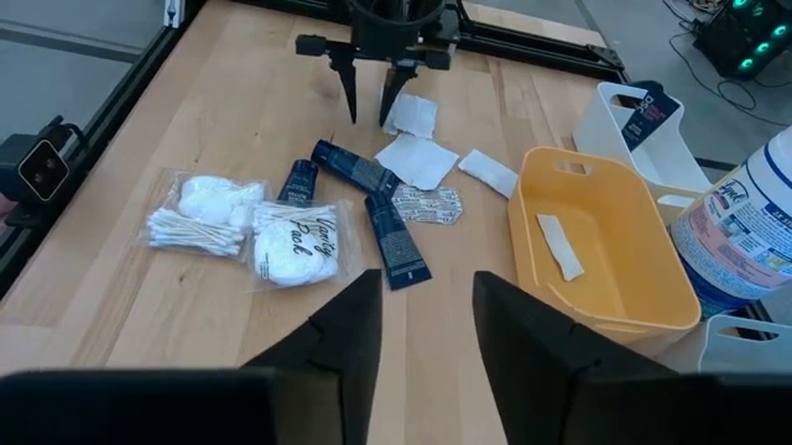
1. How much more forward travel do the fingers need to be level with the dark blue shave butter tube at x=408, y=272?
around 26.0 centimetres
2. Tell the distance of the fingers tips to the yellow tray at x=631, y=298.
around 40.0 centimetres
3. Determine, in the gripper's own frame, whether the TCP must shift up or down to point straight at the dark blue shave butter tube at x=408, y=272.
down
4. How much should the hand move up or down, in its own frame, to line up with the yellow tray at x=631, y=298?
down by 17.1 centimetres
